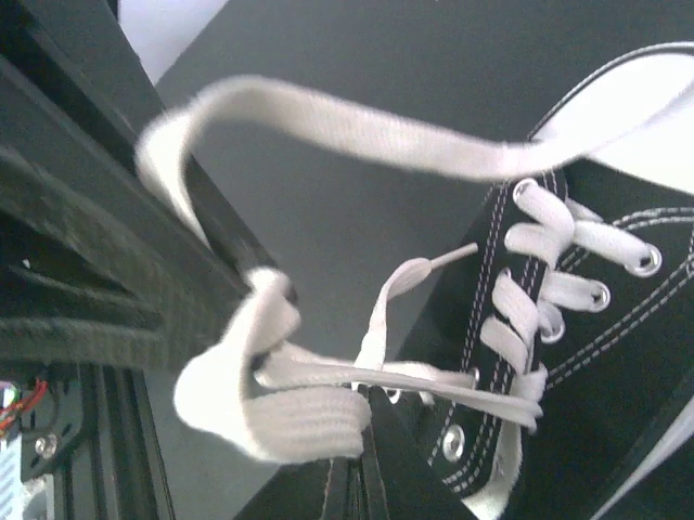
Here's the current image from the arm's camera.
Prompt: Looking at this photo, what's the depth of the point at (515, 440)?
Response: Approximately 10.6 cm.

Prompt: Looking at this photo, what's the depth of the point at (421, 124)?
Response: Approximately 23.2 cm.

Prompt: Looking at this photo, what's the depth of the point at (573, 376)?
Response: Approximately 12.5 cm.

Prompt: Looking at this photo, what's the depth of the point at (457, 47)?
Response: Approximately 24.1 cm.

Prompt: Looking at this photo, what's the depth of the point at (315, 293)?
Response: Approximately 22.6 cm.

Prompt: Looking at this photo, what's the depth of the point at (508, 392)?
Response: Approximately 11.1 cm.

